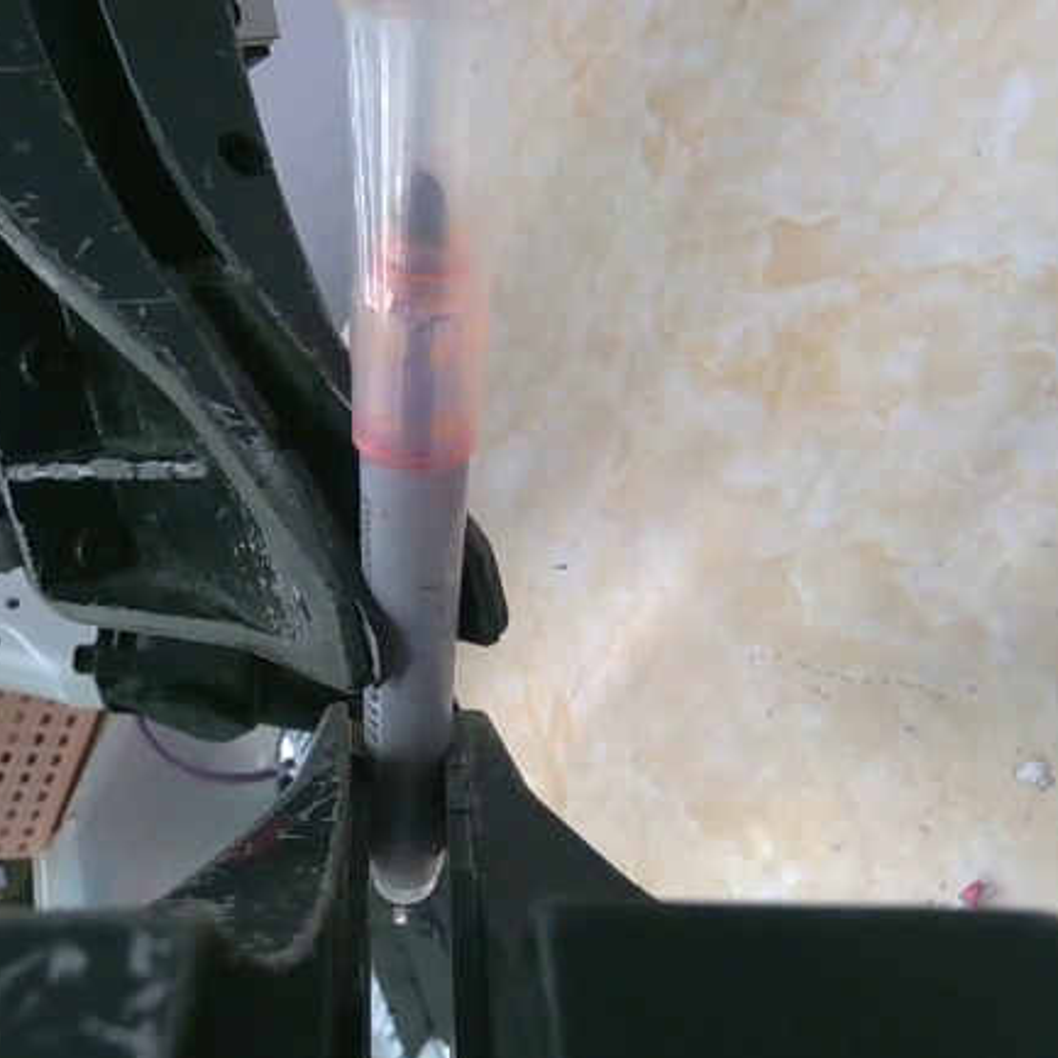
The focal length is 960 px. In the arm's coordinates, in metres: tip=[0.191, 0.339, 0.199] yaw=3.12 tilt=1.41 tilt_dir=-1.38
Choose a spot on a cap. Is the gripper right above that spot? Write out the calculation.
Cap: at (404, 269)
Going straight down, the gripper lands at: (985, 854)
Error right in the image ≈ 0.066 m, ignoring height (the point only appears left of the landing spot because of the viewpoint)
Error up in the image ≈ 0.012 m
Image right, in the arm's axes = (cos(yaw), sin(yaw)) = (cos(3.12), sin(3.12)) = (-1.000, 0.022)
Image up, in the arm's axes = (-sin(yaw), cos(yaw)) = (-0.022, -1.000)
Move = error right × image right + error up × image up = 0.066 × (-1.000, 0.022) + 0.012 × (-0.022, -1.000) = (-0.066, -0.011) m
Goal = tip + move = (0.191, 0.339) + (-0.066, -0.011) = (0.125, 0.328) m
Length of the move = √((-0.066)² + (-0.011)²) = 0.067 m
Lined up (within 0.02 m)? 0.067 ≥ 0.02, so no
